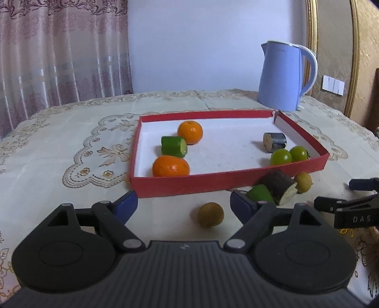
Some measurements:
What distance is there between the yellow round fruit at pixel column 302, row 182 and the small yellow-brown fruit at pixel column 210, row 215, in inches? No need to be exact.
About 5 in, straight-line.
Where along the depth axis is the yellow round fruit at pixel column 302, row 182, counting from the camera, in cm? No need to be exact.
19 cm from the camera.
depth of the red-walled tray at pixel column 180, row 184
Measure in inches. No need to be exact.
Estimated at 8 in.
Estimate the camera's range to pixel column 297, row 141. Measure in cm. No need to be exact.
It's roughly 31 cm from the lens.
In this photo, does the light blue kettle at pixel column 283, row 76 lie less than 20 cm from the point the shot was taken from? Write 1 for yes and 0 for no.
0
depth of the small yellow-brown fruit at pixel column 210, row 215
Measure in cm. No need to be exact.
16 cm from the camera.
